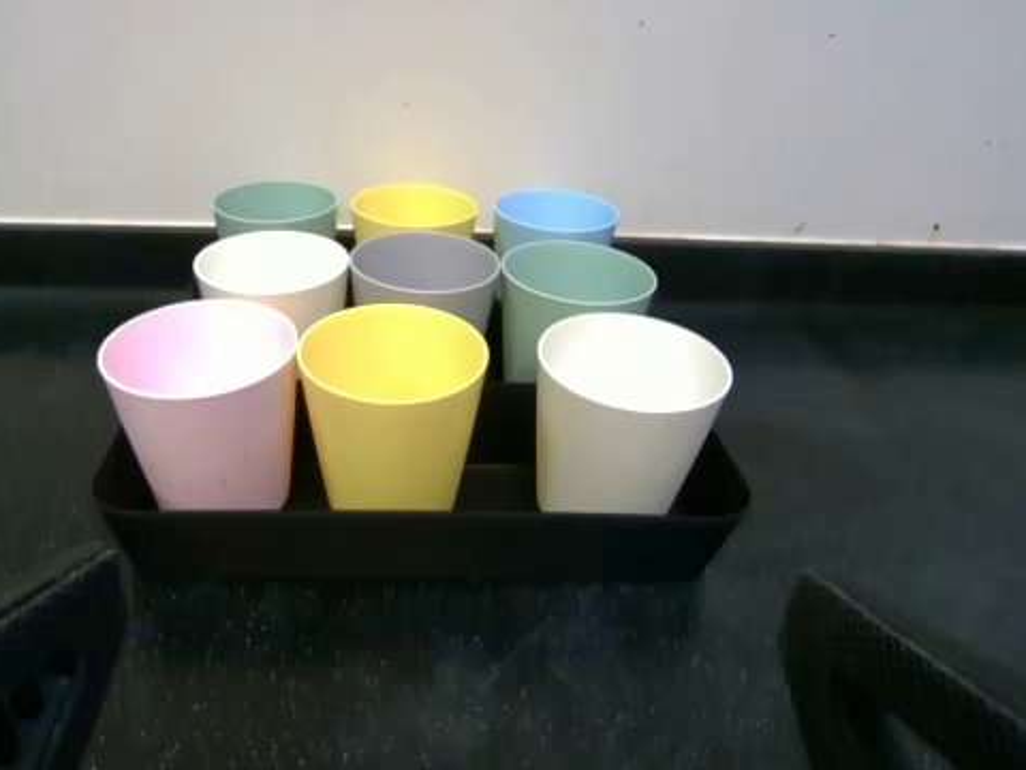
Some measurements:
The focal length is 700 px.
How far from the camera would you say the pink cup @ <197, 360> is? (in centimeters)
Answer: 29.2
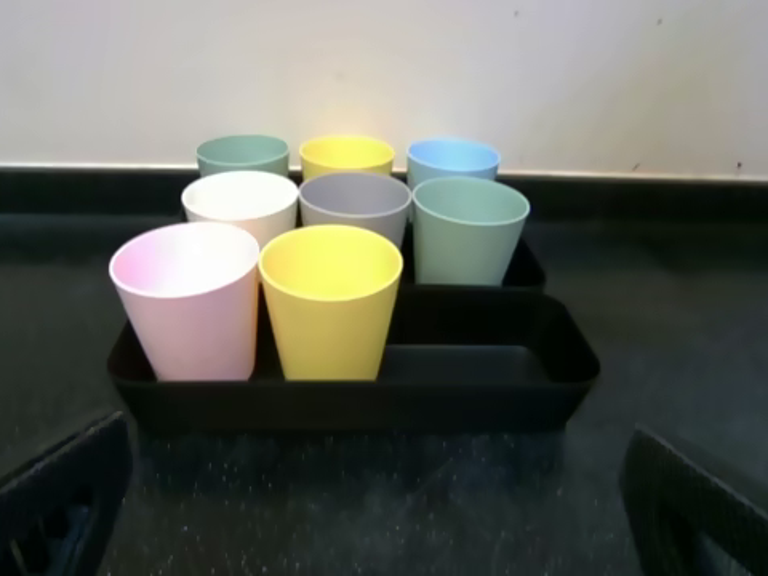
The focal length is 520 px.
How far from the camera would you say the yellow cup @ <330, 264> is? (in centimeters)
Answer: 30.2
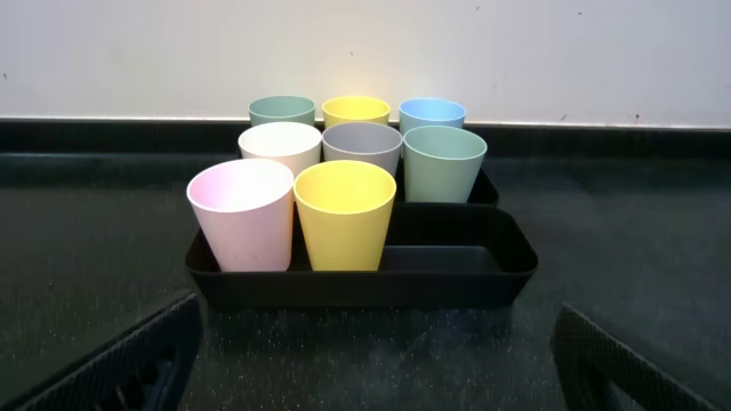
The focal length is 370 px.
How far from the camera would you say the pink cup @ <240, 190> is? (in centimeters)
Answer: 29.1
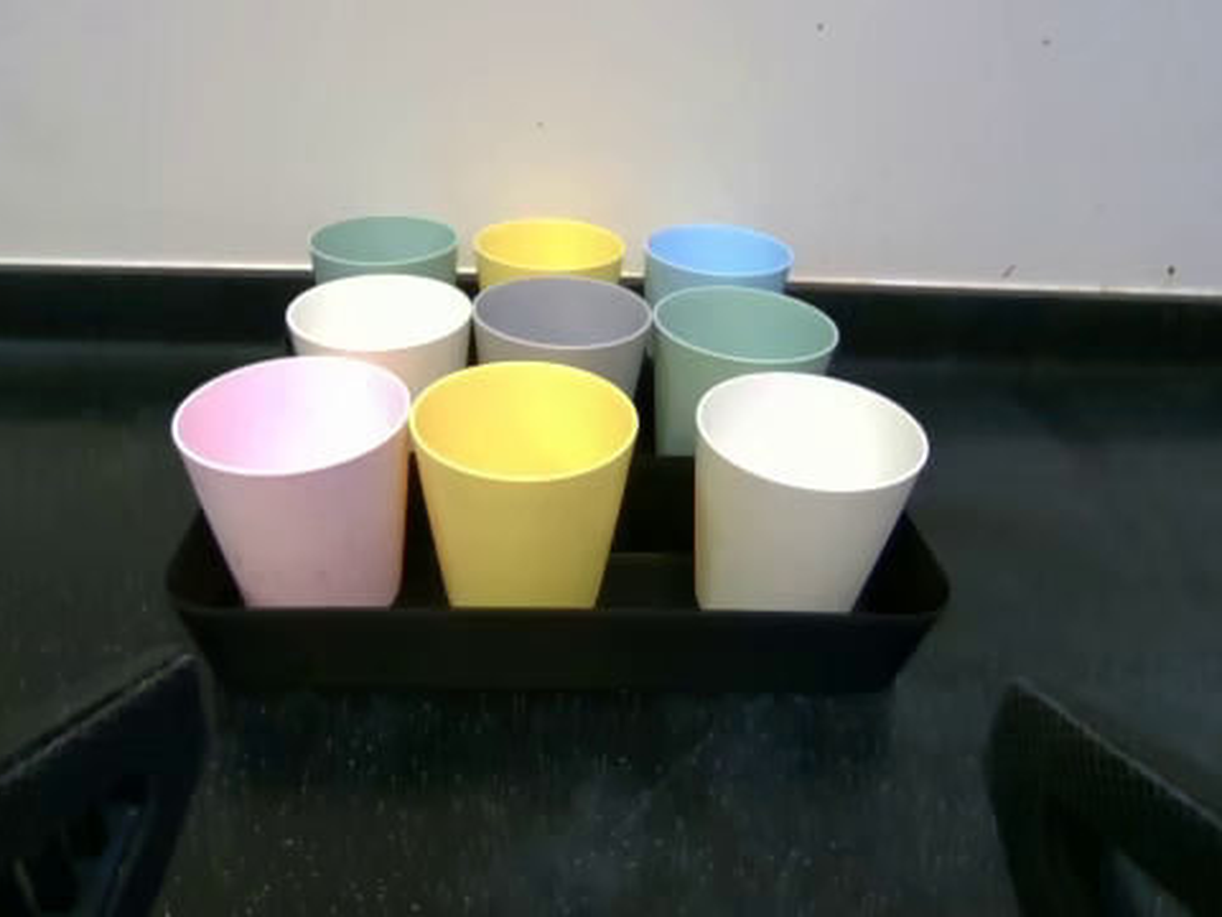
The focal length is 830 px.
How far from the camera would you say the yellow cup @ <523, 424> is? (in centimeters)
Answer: 30.2
